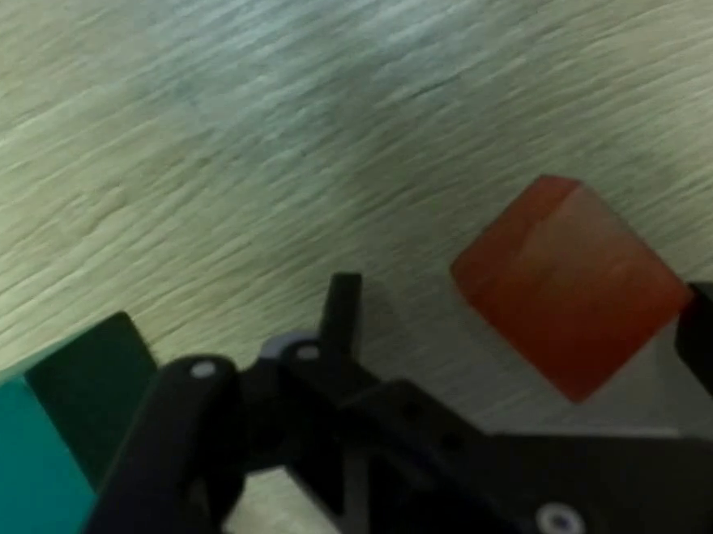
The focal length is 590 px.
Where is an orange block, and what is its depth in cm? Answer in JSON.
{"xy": [564, 280], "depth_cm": 14.0}
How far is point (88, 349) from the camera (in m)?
0.151
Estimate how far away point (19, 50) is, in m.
0.164
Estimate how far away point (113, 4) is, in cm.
16.3
